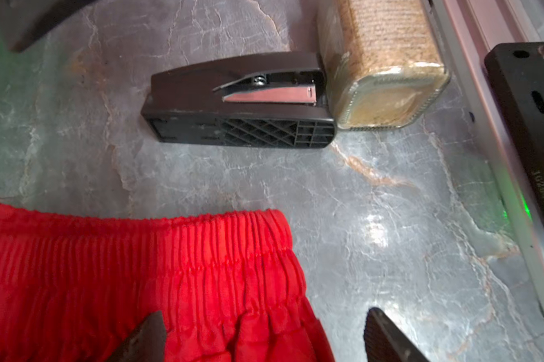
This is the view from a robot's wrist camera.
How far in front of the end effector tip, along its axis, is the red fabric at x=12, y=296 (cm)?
It's 3.0 cm.
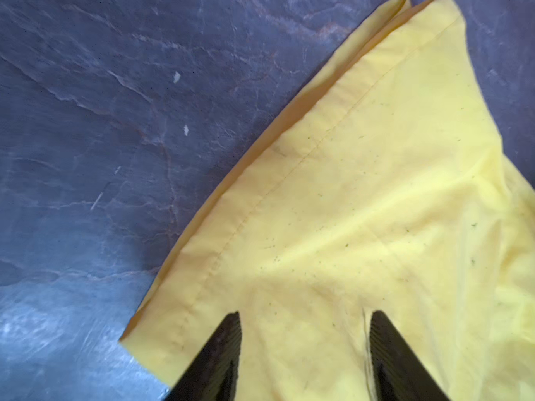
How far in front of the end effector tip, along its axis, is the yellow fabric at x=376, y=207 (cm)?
It's 11.4 cm.
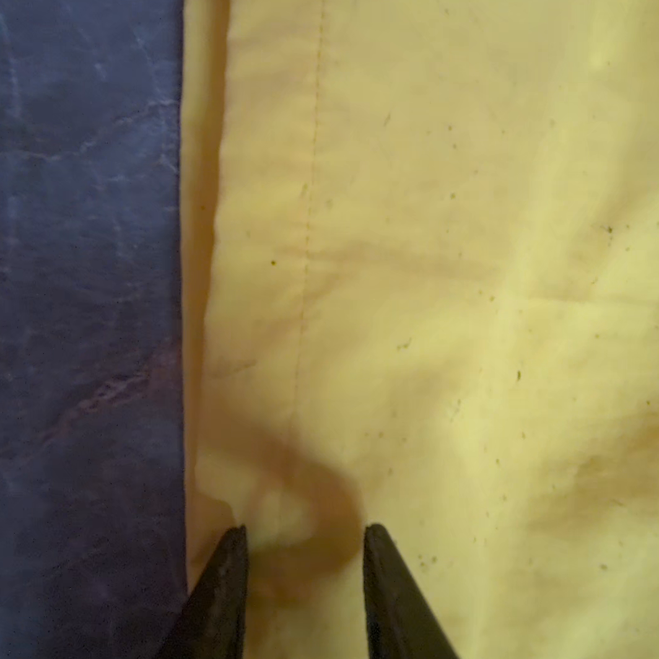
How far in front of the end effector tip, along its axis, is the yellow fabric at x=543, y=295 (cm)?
It's 4.0 cm.
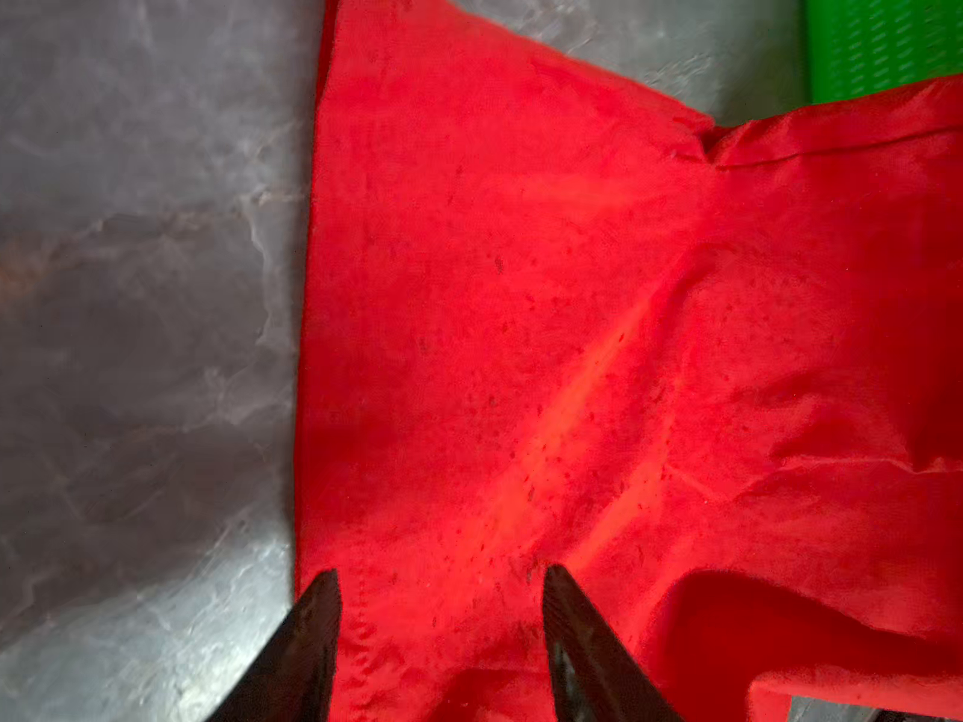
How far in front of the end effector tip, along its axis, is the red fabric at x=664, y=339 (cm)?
It's 11.4 cm.
